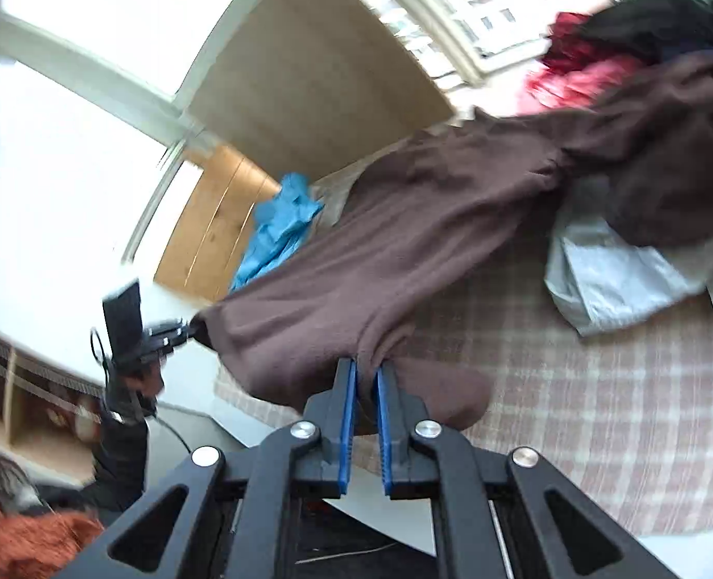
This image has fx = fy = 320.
Out of the white garment at pixel 624,276 and the surface at 261,163, closest to the camera is the white garment at pixel 624,276.
The distance from the surface at 545,286 to the white garment at pixel 624,276 is 8 centimetres.
Between the surface at 219,374 and the surface at 517,294, the one more in the foreground is the surface at 517,294.
The scene depth at the checked cloth at pixel 597,404 is 20 centimetres.
The surface at 219,374 lies at a distance from the checked cloth at pixel 597,404 of about 69 centimetres.
Of the surface at 545,286 and the surface at 514,458, the shallower in depth is the surface at 514,458.
